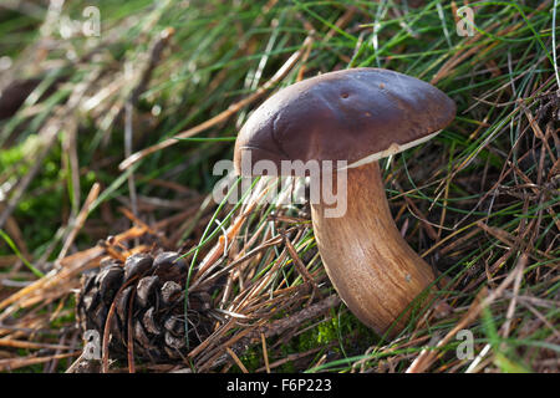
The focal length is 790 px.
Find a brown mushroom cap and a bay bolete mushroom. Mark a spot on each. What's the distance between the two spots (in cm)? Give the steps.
Brown mushroom cap: at (344, 118), depth ~ 23.8 cm
Bay bolete mushroom: at (354, 141), depth ~ 23.4 cm
Offset across the image ~ 0.7 cm
Depth offset = 23.8 - 23.4 = 0.4 cm
Total distance = sqrt(offset across the image**2 + depth offset**2) = sqrt(0.7**2 + 0.4**2) = 0.8 cm
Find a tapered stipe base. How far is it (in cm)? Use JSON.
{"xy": [370, 254], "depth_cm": 26.7}
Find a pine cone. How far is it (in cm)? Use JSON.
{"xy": [147, 306], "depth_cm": 29.6}
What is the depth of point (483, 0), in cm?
34.3
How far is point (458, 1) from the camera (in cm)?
34.0
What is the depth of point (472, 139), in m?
0.316
